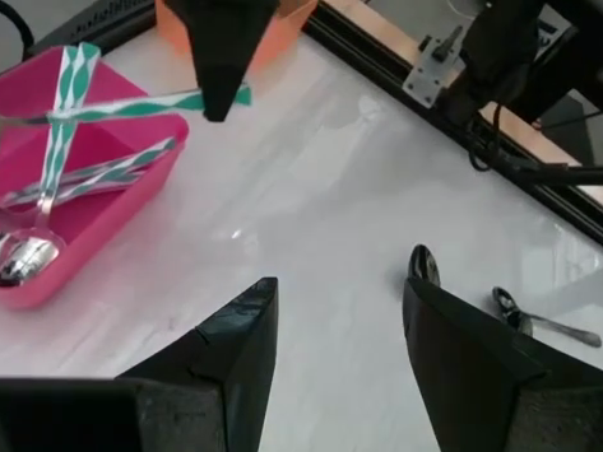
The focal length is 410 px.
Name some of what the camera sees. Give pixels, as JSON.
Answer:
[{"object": "teal-handled spoon", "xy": [82, 110]}]

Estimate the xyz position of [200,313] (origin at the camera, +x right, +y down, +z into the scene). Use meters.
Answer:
(-0.082, 0.071, 0.334)

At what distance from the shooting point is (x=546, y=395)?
5.3cm

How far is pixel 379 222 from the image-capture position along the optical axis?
459 mm

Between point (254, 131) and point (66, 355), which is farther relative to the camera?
point (254, 131)

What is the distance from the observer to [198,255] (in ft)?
1.177

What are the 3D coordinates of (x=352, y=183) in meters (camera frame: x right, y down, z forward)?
(0.058, -0.048, 0.473)

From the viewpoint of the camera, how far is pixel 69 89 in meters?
0.312

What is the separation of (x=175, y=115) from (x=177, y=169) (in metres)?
0.076

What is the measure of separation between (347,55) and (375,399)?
45.2 centimetres

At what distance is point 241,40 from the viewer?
23.5 cm

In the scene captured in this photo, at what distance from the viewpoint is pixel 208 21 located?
0.741 feet

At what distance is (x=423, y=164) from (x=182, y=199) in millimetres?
317

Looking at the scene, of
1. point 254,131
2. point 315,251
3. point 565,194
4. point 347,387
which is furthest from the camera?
point 565,194

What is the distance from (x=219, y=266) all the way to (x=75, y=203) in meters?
0.125

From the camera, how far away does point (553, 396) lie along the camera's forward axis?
0.169ft

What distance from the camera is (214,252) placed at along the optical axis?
1.201ft

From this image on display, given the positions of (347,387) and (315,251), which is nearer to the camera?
(347,387)
